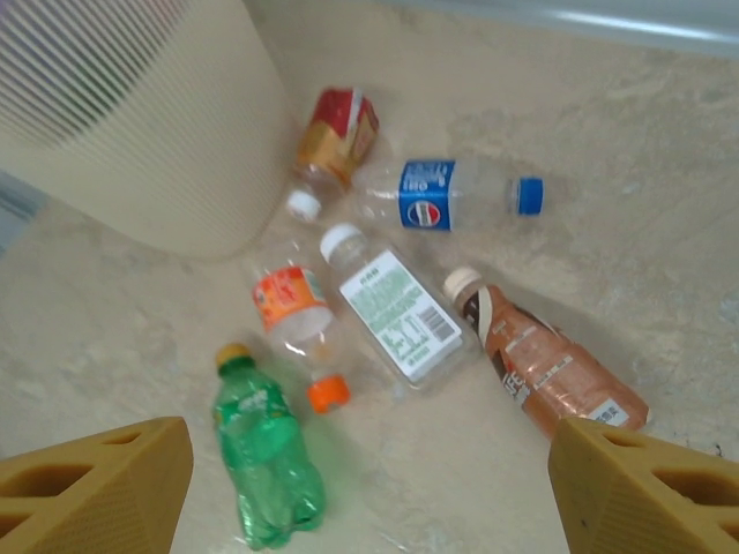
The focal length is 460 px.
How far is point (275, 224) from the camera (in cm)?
47.0
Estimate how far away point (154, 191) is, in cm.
35.2
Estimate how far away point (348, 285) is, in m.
0.369
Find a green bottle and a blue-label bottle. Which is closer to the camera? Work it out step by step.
Green bottle: at (268, 462), depth ≈ 32.0 cm
Blue-label bottle: at (445, 196), depth ≈ 36.3 cm
Depths: 32.0 < 36.3
Answer: green bottle
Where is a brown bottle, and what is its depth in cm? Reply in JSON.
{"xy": [543, 368], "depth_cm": 28.9}
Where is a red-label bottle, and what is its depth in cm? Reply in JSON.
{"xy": [335, 139], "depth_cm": 42.2}
